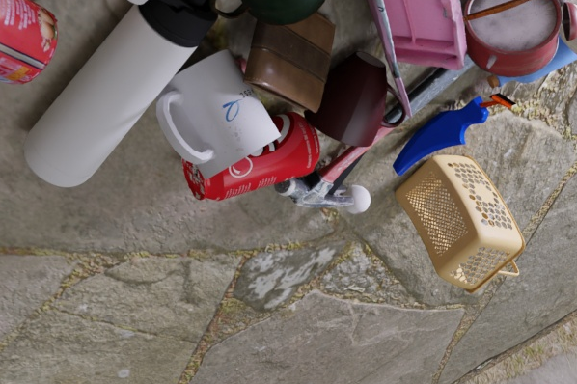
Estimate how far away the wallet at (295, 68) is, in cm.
86.7
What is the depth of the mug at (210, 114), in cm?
82.8
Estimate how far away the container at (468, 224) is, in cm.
134.3
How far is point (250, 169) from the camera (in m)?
0.950
